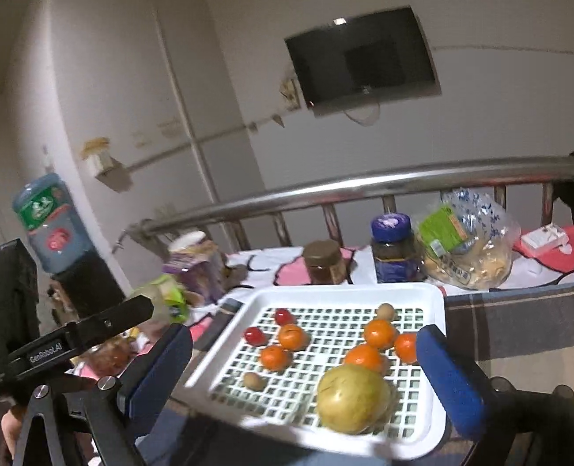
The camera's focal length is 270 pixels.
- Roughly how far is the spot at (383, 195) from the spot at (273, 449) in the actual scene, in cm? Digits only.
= 52
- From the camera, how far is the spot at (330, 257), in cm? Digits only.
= 47
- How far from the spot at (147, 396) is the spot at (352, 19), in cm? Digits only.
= 166
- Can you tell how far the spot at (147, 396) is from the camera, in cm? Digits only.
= 7
